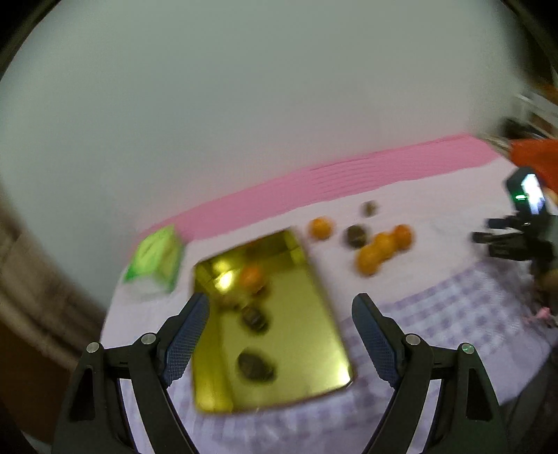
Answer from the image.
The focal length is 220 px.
How far does point <192, 85> lie from the point of view of this shot? Tell me briefly.
Looking through the camera, point <192, 85> is about 35.1 centimetres away.
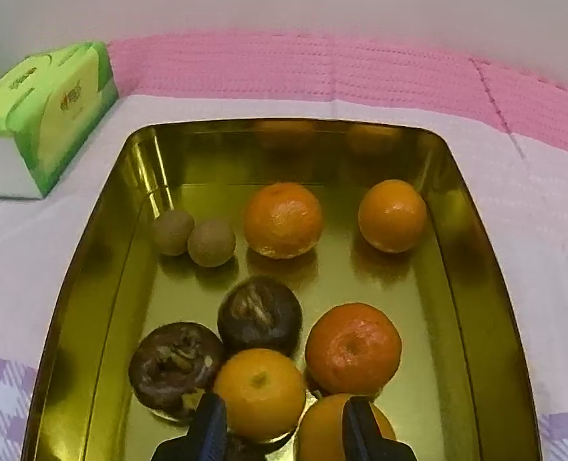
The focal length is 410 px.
How far does point <446, 283> lie from the point of view of this shot? Tell me briefly.
Looking through the camera, point <446, 283> is about 20.7 centimetres away.
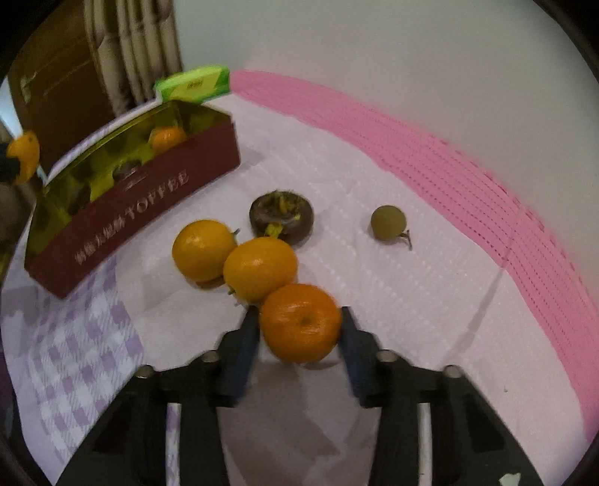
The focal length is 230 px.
How far does point <450, 203> lie from the point of view of this shot? Tell me briefly.
Looking through the camera, point <450, 203> is about 18.3 centimetres away.
